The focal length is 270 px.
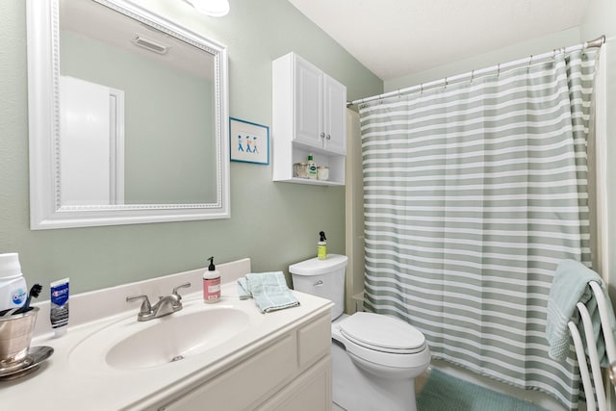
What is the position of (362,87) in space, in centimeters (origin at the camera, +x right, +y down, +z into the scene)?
(47, -101, 232)

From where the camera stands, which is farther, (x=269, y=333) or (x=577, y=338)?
(x=577, y=338)

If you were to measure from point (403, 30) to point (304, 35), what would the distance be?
702mm

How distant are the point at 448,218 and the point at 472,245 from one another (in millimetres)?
208

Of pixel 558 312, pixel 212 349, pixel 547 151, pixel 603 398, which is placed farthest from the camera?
pixel 547 151

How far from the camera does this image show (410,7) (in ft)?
5.38

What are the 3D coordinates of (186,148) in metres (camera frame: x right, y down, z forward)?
(-0.52, -0.24, 1.15)

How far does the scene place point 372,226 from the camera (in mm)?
2061

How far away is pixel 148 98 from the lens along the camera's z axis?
1043 millimetres

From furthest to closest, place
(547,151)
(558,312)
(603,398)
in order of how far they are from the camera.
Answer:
1. (547,151)
2. (558,312)
3. (603,398)

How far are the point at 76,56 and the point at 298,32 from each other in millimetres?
1220

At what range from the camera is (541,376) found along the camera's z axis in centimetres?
149

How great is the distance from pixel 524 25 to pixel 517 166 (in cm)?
106

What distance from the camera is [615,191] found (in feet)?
3.69

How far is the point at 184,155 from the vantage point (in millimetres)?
1148

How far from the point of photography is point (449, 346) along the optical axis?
1.76 m

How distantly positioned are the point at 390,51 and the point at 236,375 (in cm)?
233

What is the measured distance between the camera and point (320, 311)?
1028mm

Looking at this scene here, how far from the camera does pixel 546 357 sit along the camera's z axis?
147 centimetres

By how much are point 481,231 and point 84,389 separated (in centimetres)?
186

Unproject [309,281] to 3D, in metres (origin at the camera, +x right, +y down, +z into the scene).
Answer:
(0.01, 0.44, 1.55)

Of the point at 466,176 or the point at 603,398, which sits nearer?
the point at 603,398

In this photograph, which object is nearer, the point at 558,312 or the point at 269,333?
the point at 269,333
